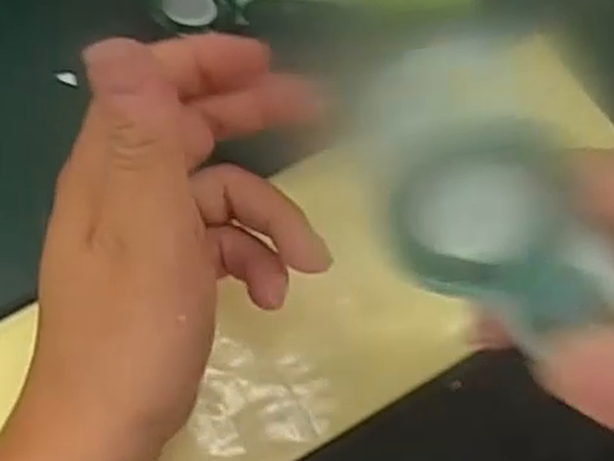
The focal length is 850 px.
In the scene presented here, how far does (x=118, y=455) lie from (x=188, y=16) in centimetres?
19.5

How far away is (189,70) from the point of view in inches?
10.76

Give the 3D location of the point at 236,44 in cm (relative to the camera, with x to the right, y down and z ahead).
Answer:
(-2.4, -6.2, 28.0)

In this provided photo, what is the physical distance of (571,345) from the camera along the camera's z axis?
18.7cm

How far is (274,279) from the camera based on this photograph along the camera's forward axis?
277 millimetres

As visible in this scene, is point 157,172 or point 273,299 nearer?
point 157,172

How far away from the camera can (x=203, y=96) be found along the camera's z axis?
0.28 metres

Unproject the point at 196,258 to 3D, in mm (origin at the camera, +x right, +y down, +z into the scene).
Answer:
(-31, 8, 235)

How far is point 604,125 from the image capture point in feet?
1.18

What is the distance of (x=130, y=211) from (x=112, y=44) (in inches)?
1.73

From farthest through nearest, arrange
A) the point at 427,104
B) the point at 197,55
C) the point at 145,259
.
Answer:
1. the point at 427,104
2. the point at 197,55
3. the point at 145,259

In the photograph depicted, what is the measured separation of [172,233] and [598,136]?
0.21 metres

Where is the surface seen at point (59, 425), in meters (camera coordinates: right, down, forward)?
(-0.069, 0.054, 0.236)

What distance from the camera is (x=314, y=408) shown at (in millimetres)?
326

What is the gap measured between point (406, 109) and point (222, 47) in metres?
0.11

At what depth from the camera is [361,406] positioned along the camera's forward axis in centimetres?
32.4

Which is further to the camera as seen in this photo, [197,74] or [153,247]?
[197,74]

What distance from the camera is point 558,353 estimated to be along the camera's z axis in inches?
7.43

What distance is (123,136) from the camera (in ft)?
0.74

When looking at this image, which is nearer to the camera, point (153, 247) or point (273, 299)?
point (153, 247)

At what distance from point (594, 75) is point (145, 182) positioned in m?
0.25

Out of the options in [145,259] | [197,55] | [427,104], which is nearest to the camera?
[145,259]

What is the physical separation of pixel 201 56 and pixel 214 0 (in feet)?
0.30
